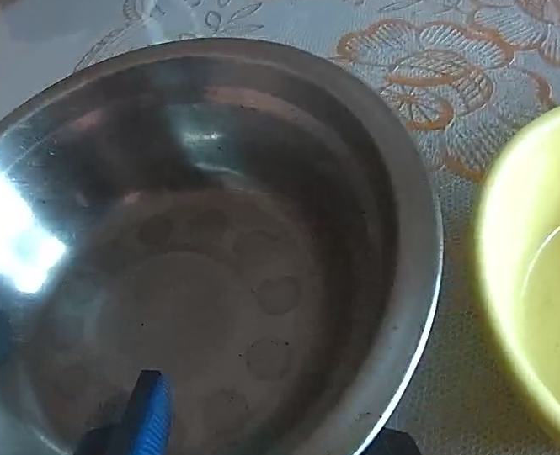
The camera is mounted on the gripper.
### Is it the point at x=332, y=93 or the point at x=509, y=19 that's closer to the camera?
the point at x=332, y=93

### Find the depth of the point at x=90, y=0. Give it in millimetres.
352 mm

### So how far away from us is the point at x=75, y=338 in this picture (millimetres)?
161 mm

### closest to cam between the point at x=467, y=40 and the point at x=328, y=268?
the point at x=328, y=268

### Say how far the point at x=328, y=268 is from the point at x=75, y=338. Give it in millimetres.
86 mm

